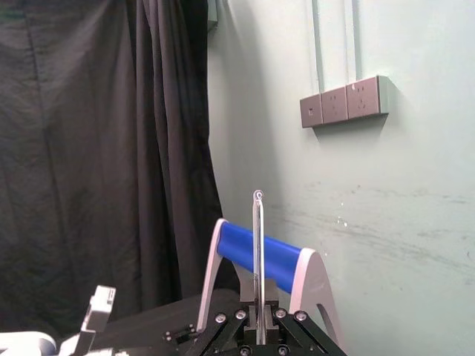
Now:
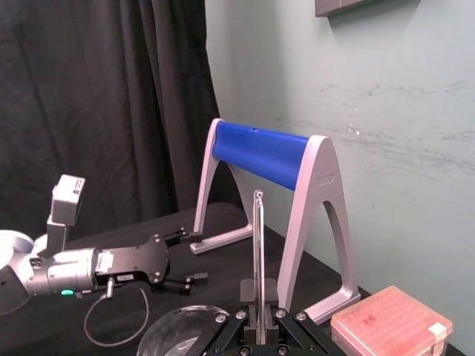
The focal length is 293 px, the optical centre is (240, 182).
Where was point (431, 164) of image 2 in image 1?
[412, 256]
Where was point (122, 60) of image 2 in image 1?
[134, 155]
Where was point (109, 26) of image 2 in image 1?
[125, 127]
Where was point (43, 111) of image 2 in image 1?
[57, 199]
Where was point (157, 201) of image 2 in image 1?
[158, 285]
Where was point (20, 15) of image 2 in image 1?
[51, 120]
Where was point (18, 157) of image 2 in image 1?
[27, 242]
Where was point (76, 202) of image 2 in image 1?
[109, 311]
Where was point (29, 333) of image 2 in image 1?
out of view
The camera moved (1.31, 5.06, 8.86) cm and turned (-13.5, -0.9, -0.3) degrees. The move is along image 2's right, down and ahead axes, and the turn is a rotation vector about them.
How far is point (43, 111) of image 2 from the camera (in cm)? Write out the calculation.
Same point in image 1: (57, 199)
Lens distortion: small
Corrected for the turn = (57, 199) rotated by (13.5, 0.9, 0.3) degrees = (61, 129)
Disparity in x = 61 − 43 = 18 px
Pixels from centre = 61 − 240 = -179 px
Depth = (focal length × move right − pixels from centre × move ahead) ÷ disparity = (293 × 1.31 − (-179) × 8.86) ÷ 18 = (383.83 − (-1585.94)) ÷ 18 = 1969.77 ÷ 18 = 109.4 cm
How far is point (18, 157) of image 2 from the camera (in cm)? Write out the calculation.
Same point in image 1: (27, 242)
Lens distortion: small
Corrected for the turn = (27, 242) rotated by (13.5, 0.9, 0.3) degrees = (38, 171)
Disparity in x = 38 − 18 = 20 px
Pixels from centre = 38 − 240 = -202 px
Depth = (focal length × move right − pixels from centre × move ahead) ÷ disparity = (293 × 1.31 − (-202) × 8.86) ÷ 20 = (383.83 − (-1789.72)) ÷ 20 = 2173.55 ÷ 20 = 108.7 cm
